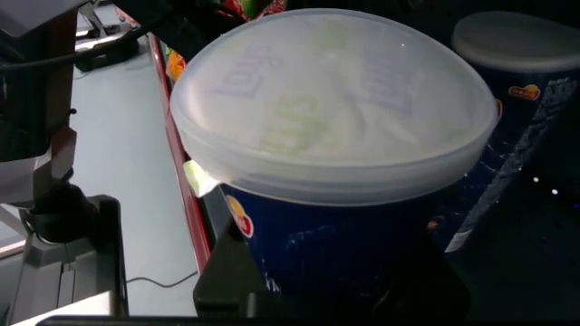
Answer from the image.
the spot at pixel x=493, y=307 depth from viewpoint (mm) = 264
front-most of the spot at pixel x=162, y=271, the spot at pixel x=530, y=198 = spot at pixel x=530, y=198
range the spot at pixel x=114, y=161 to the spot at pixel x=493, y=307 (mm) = 2015
